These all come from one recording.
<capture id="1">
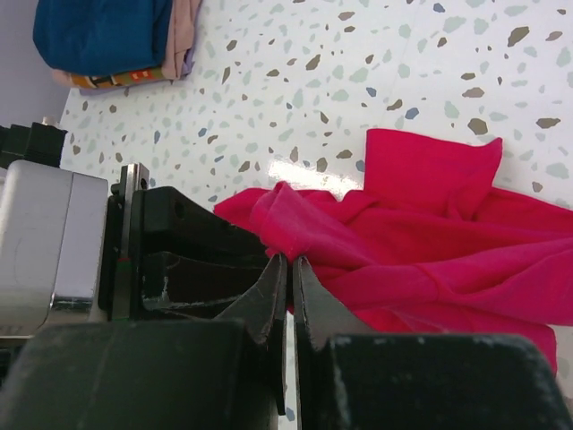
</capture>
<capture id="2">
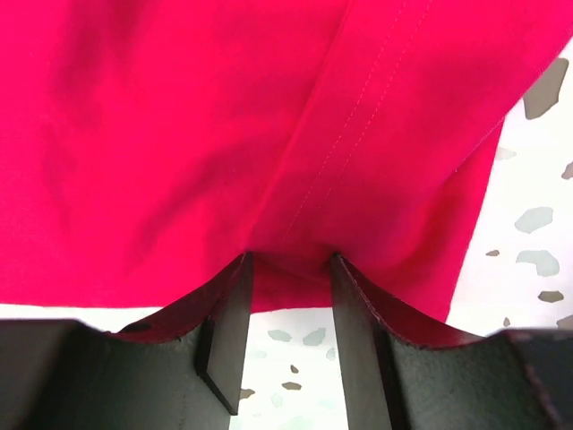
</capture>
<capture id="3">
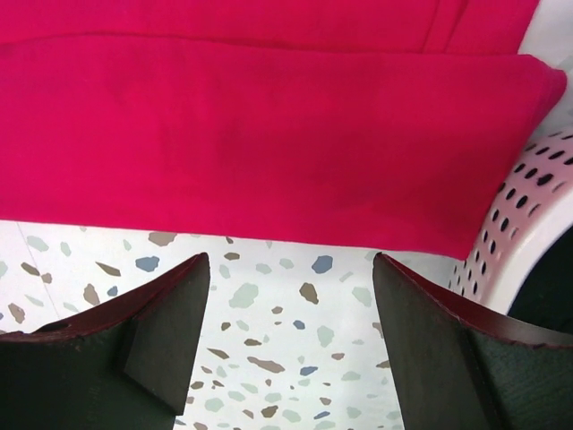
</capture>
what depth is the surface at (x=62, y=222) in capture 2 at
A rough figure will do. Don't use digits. Fifteen centimetres
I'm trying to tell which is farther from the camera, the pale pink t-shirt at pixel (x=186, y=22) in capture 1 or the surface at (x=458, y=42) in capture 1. The pale pink t-shirt at pixel (x=186, y=22) in capture 1
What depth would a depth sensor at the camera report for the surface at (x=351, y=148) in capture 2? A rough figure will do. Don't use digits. Thirteen centimetres
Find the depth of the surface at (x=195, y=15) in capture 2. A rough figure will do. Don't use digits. Twelve centimetres
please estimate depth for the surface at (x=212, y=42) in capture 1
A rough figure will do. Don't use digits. Fifty-three centimetres
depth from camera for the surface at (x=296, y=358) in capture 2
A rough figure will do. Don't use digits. Eighteen centimetres
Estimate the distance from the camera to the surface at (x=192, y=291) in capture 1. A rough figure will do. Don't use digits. Fifteen centimetres
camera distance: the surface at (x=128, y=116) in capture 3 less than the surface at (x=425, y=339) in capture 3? No
